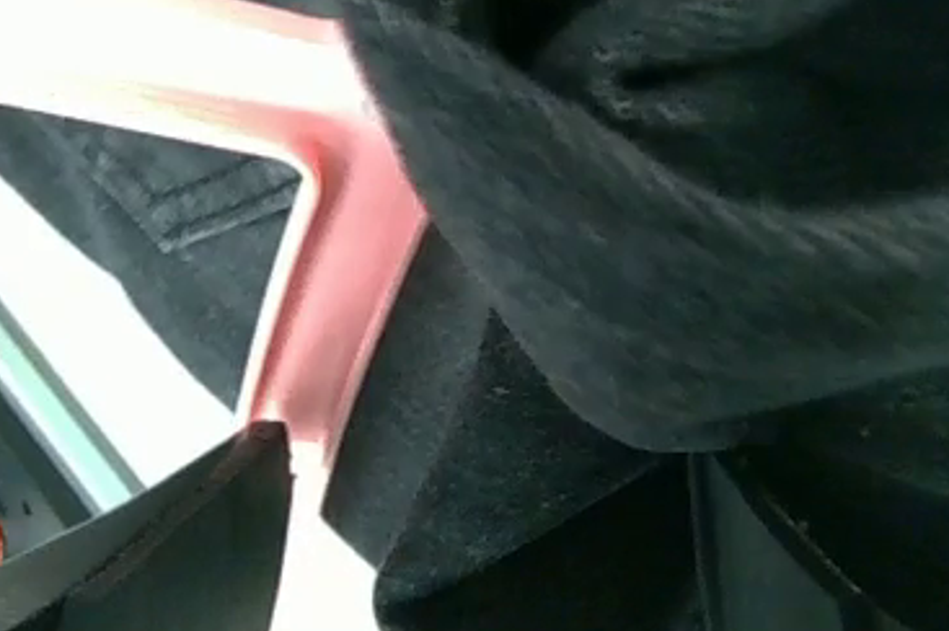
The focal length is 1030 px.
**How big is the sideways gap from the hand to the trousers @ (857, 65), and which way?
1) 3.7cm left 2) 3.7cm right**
2

